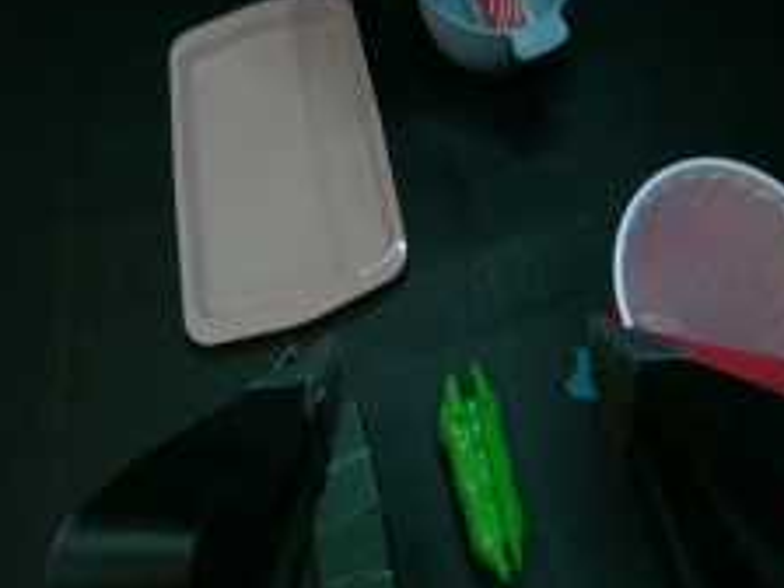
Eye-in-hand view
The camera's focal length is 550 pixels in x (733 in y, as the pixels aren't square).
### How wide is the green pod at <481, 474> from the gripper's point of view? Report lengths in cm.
Side to side, the width of the green pod at <481, 474> is about 3.4 centimeters.

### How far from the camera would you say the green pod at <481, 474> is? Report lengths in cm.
The green pod at <481, 474> is at a depth of 30.0 centimeters.

